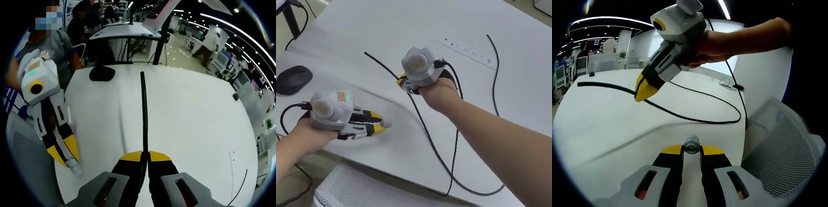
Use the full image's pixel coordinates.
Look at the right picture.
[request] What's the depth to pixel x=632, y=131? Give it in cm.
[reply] About 17.3 centimeters from the camera.
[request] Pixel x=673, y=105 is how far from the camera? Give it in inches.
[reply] Approximately 13.3 inches.
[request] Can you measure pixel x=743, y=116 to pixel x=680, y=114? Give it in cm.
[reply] ~34.4 centimeters
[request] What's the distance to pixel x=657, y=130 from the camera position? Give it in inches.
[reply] Maybe 8.1 inches.
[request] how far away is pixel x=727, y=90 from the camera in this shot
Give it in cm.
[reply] Its depth is about 105.1 centimeters.
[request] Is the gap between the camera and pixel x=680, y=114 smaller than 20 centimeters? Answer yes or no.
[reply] No
